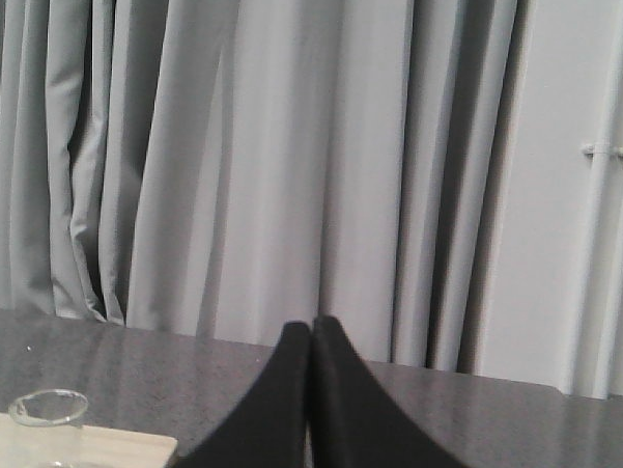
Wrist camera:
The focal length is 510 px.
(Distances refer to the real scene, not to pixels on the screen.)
<question>Can you measure pixel (521,266) to pixel (308,329)?</question>
<answer>Roughly 0.709 metres</answer>
<question>Range to pixel (27,265)?</question>
<answer>Roughly 0.779 metres</answer>
<question>Depth to pixel (521,266), please.</question>
<answer>Roughly 0.745 metres</answer>
<question>Distance of pixel (470,246) from camera < 1.6 metres? Answer yes or no.</question>
<answer>Yes</answer>
<question>is pixel (186,14) behind pixel (308,329) depth-wise
Answer yes or no.</question>
<answer>Yes</answer>
